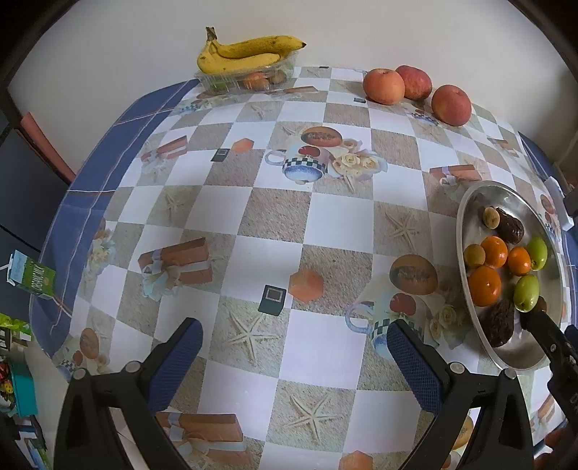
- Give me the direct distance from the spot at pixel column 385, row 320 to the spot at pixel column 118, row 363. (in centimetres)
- They're about 28.0 centimetres apart.
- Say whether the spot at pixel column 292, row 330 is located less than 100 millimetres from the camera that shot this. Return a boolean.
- False
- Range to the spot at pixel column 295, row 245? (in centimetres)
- Roughly 20.2 centimetres from the viewpoint.
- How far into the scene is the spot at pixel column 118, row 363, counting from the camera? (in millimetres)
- Close to 167 millimetres.
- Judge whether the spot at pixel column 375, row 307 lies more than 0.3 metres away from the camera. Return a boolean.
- False
